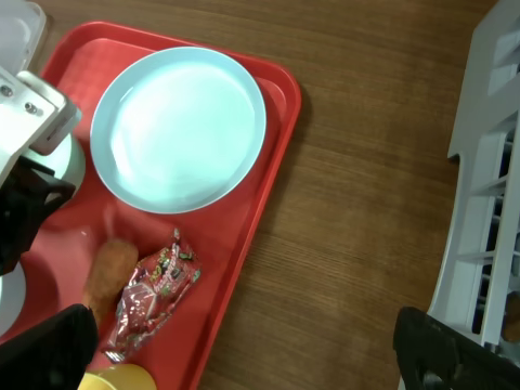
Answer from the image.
> Could you tell me the width of the red-and-silver wrapper at column 155, row 286? Reply in plain English.
Side to side, the width of the red-and-silver wrapper at column 155, row 286 is about 5.0 centimetres.
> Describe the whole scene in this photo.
A red tray sits on a brown wood-grain surface, holding a pale round plate, a shiny red wrapper, a brown elongated item and part of a yellow object. Pale rounded items are partly visible at the left, where a gripper reaches into view. Along the right edge is a light-coloured slotted container, with dark gripper parts at the bottom of the frame.
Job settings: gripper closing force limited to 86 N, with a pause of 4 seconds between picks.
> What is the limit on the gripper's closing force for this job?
The closing force is limited to 86 N.
> how long the red-and-silver wrapper at column 155, row 286 in real life
Reply in plain English.
The estimate for the length of the red-and-silver wrapper at column 155, row 286 is 12.1 centimetres.
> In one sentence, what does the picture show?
It shows a gripper's view of a red tray with a pale plate, a shiny wrapper and other items on a wood-grain surface, beside a light slotted container.
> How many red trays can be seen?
There is one red tray.
